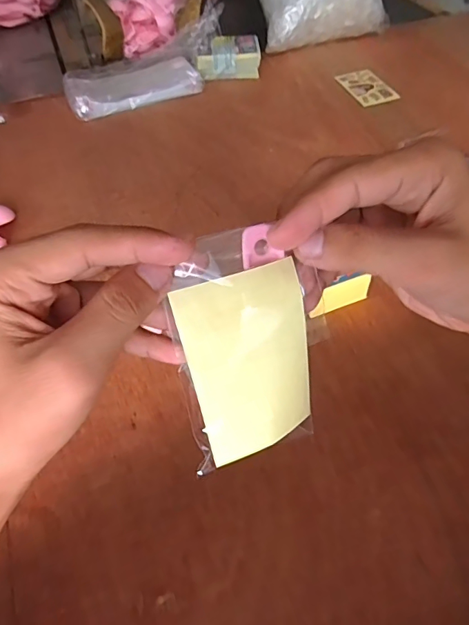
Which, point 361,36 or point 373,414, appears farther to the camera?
point 361,36

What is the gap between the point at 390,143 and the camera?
0.595 m

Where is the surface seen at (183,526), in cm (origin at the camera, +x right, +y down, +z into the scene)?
(-3.5, 14.6, 31.0)

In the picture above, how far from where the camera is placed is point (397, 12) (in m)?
0.966

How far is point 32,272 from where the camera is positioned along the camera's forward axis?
0.534 feet

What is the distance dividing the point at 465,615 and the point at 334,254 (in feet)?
0.808

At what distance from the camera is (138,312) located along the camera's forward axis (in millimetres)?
175

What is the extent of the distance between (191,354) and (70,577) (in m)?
0.200

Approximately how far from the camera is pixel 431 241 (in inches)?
7.07

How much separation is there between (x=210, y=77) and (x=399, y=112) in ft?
0.942

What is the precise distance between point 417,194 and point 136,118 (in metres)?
0.542

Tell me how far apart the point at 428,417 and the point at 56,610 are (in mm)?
292

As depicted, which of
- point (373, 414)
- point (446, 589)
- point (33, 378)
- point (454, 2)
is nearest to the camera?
point (33, 378)

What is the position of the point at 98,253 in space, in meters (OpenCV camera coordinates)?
(-0.050, -0.022, 0.168)

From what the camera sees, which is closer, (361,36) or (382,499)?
(382,499)

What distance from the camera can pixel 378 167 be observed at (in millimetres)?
189

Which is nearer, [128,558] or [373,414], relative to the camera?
[128,558]

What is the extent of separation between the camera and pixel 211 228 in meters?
0.500

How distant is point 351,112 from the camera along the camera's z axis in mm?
646

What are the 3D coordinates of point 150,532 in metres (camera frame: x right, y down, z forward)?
(-0.057, 0.150, 0.310)

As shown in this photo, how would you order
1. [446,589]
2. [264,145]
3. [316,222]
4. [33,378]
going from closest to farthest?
[33,378] < [316,222] < [446,589] < [264,145]

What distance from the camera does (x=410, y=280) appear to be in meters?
0.186

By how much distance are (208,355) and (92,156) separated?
47.6 centimetres
